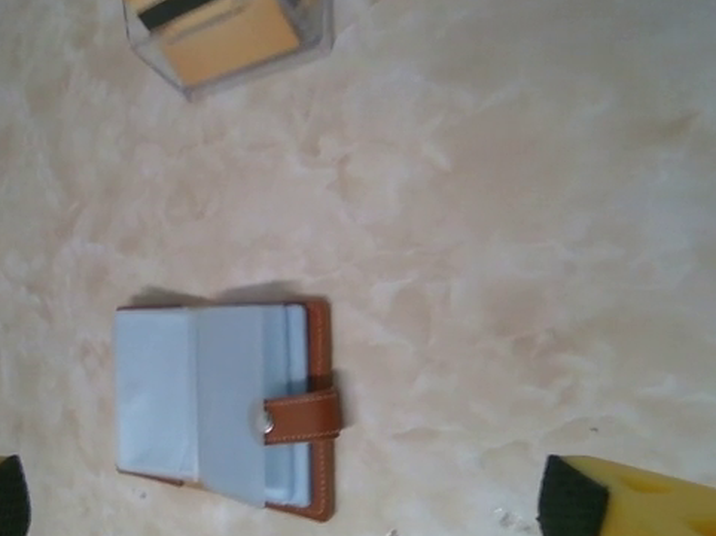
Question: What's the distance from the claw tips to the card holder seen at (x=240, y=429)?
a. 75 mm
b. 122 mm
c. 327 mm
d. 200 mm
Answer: d

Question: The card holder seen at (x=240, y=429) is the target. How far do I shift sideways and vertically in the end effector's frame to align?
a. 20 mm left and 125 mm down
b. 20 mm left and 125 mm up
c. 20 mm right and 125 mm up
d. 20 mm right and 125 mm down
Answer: a

